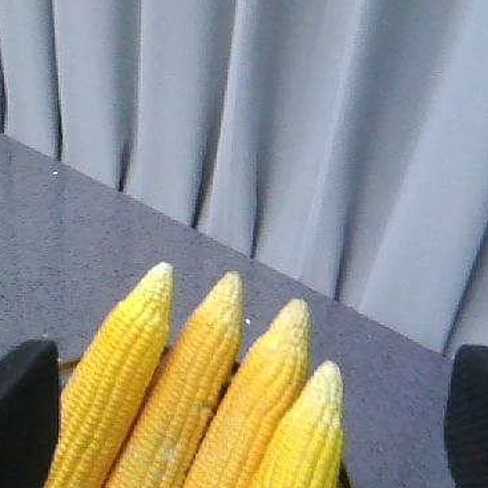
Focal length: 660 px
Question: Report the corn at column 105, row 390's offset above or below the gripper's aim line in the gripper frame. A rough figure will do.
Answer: down by 0.16 m

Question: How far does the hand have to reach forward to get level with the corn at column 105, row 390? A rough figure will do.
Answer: about 0.24 m

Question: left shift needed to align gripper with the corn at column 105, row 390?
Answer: yes

